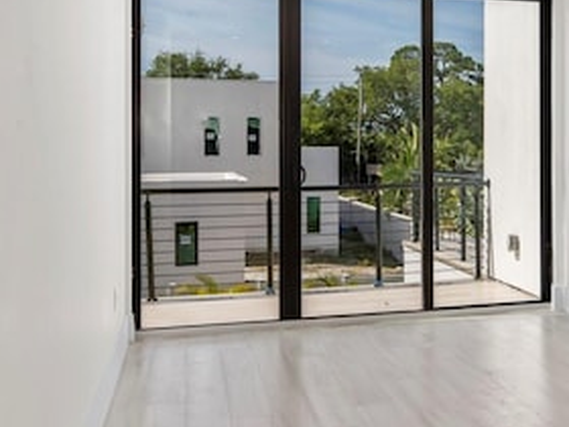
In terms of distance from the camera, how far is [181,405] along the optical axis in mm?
3810

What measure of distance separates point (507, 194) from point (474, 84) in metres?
0.84

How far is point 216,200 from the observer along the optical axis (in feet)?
17.4

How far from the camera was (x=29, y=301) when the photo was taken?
2.12 metres

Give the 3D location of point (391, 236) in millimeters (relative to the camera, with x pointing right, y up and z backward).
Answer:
(744, -163, -5534)

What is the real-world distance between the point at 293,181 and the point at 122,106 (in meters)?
1.16

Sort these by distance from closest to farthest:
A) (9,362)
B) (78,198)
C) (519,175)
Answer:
(9,362) < (78,198) < (519,175)

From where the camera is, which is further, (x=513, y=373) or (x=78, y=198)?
(x=513, y=373)

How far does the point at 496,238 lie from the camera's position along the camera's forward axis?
5.72 meters

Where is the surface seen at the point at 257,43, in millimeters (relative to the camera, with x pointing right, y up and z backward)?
(-175, 1121, -5289)

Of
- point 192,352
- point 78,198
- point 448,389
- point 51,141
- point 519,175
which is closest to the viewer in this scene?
point 51,141

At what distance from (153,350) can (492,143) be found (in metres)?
2.67

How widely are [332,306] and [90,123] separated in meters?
2.52

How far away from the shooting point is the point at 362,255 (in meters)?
5.52

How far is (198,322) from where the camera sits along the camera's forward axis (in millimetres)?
5401

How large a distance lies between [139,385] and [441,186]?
97.4 inches

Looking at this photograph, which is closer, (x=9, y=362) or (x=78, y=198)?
(x=9, y=362)

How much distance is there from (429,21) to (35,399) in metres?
4.02

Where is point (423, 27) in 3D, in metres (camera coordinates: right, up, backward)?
(0.96, 1.29, -5.39)

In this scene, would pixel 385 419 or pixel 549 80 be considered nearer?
pixel 385 419

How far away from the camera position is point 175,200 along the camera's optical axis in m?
5.31

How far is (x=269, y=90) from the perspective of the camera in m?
5.32

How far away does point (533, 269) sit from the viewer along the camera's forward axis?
18.6 ft
